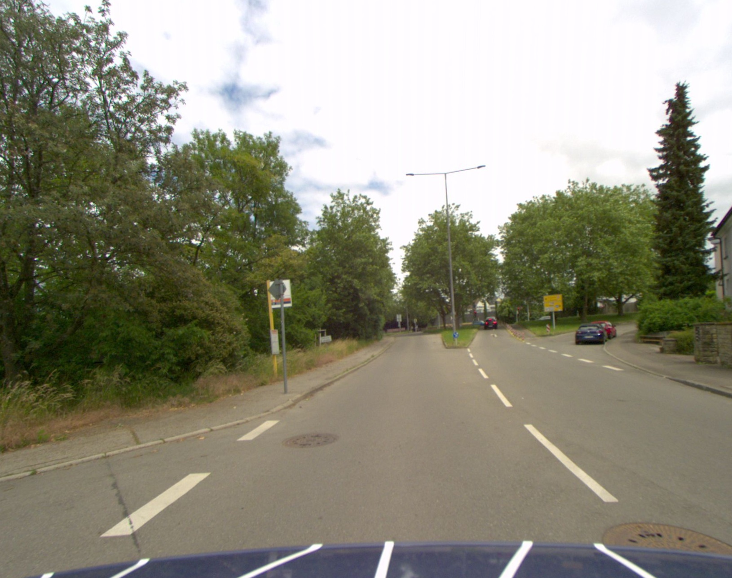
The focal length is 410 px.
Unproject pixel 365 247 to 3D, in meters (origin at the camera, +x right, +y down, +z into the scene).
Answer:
(0.12, -3.02, 31.16)

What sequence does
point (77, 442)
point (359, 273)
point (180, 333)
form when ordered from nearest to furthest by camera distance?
1. point (77, 442)
2. point (180, 333)
3. point (359, 273)

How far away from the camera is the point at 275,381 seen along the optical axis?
1350cm

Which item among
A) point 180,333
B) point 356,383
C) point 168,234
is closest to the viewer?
point 168,234

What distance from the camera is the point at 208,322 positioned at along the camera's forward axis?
11753mm

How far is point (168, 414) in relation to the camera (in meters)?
9.02

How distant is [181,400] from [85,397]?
6.08 ft

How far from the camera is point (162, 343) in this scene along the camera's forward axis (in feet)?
40.2

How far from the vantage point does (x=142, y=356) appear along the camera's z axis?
10.9 m

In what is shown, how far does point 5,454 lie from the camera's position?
6700 millimetres

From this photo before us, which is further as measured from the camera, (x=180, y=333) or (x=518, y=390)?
(x=180, y=333)

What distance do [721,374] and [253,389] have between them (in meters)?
13.4

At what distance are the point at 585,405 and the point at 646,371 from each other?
672 centimetres

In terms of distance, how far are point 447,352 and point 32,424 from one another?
21.2 metres

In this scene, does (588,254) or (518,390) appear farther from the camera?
(588,254)

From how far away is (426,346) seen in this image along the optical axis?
31.9 m

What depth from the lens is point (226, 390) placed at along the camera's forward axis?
10991mm

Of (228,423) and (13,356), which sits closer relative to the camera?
(228,423)

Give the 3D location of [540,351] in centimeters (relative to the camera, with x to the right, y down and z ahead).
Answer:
(1015, 357, 2271)

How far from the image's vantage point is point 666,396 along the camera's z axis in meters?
8.74

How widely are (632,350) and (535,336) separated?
19578mm

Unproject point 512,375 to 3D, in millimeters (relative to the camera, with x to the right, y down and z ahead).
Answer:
(4810, 2825, 12850)

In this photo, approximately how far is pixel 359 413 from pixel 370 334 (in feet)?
108
